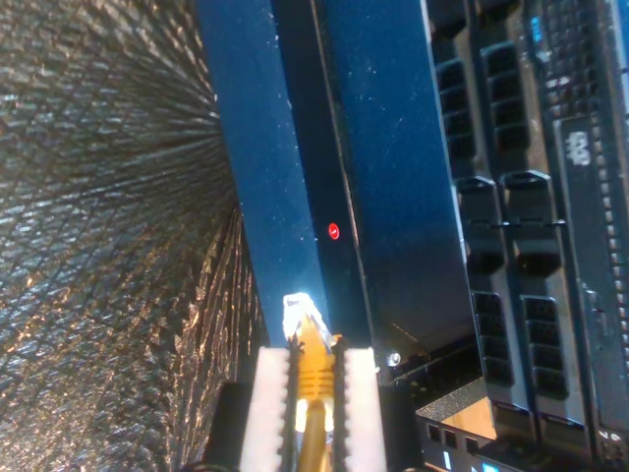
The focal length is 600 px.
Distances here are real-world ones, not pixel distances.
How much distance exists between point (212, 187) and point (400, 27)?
0.23 meters

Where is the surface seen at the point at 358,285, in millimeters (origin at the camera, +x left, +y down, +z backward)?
(-24, 35, -399)

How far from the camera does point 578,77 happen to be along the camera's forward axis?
0.781ft

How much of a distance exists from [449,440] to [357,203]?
0.16m

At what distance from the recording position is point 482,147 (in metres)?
0.28

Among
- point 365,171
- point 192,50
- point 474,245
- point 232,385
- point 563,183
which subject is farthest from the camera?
point 365,171

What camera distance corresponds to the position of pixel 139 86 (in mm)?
307

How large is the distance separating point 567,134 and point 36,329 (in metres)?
0.25

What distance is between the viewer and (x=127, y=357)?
298mm

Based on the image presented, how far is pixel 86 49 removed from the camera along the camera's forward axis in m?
0.29

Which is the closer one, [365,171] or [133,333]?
[133,333]

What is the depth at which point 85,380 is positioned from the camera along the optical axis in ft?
0.94

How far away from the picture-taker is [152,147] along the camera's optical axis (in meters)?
0.31

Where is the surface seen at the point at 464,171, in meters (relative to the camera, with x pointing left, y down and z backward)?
(-0.068, -0.030, -0.287)

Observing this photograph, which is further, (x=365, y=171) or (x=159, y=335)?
(x=365, y=171)

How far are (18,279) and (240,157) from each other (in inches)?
6.26

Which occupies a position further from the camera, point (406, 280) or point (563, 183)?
point (406, 280)

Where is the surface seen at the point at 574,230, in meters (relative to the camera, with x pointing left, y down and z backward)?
(-0.106, -0.001, -0.254)

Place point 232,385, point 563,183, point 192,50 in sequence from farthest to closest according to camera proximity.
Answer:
point 192,50 → point 563,183 → point 232,385

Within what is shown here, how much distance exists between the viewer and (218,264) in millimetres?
332

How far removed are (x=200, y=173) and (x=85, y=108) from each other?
0.216ft

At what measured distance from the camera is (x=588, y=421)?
0.27m
